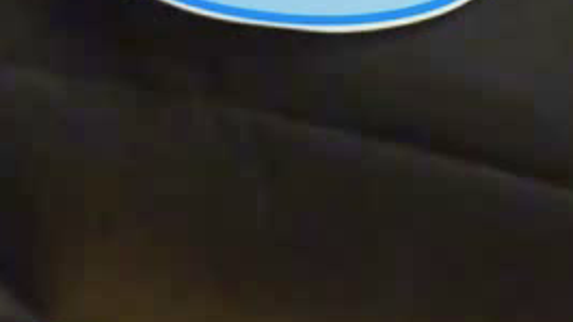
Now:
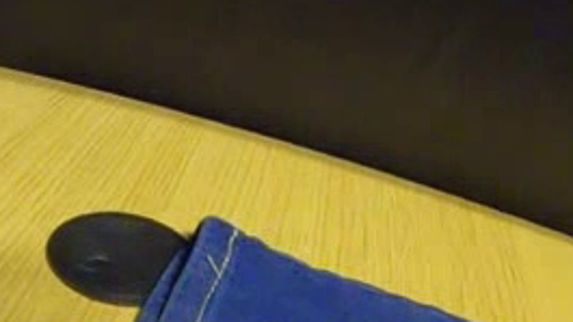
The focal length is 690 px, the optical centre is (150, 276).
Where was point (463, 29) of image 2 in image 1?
[287, 313]
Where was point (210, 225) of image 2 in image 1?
out of view
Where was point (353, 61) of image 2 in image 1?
out of view
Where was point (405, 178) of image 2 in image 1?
out of view
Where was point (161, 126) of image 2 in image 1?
out of view
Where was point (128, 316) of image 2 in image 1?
out of view
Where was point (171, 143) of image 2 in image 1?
out of view
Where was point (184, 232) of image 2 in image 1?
out of view
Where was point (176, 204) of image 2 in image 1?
out of view
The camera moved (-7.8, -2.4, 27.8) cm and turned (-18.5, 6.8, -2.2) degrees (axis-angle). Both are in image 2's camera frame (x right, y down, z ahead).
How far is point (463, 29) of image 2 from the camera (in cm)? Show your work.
In image 1: (287, 313)
Lens distortion: too large to triangulate
Estimated depth ≈ 23.4 cm
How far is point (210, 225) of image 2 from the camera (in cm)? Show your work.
In image 1: out of view, so can't triangulate
Estimated depth ≈ 25.5 cm
